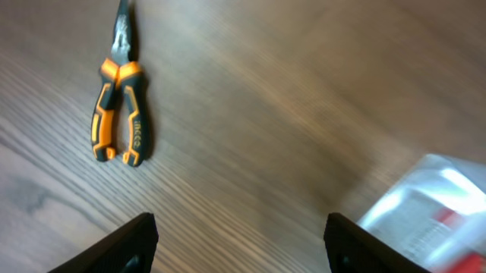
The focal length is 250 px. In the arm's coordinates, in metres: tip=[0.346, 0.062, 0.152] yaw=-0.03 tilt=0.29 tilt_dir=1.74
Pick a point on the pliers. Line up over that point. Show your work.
Pliers: at (120, 71)
Going straight down, the gripper lands at: (251, 142)
Gap right in the image ≈ -0.127 m
Gap up in the image ≈ 0.070 m
Image right, in the arm's axes = (cos(yaw), sin(yaw)) = (cos(-0.03), sin(-0.03)) = (1.000, -0.030)
Image up, in the arm's axes = (-sin(yaw), cos(yaw)) = (0.030, 1.000)
Move = gap right × image right + gap up × image up = -0.127 × (1.000, -0.030) + 0.070 × (0.030, 1.000) = (-0.125, 0.074) m
Target = tip + move = (0.346, 0.062) + (-0.125, 0.074) = (0.221, 0.136) m
Length of the move = √((-0.125)² + 0.074²) = 0.145 m
Lined up before moving (within 0.02 m)? 0.145 ≥ 0.02, so no
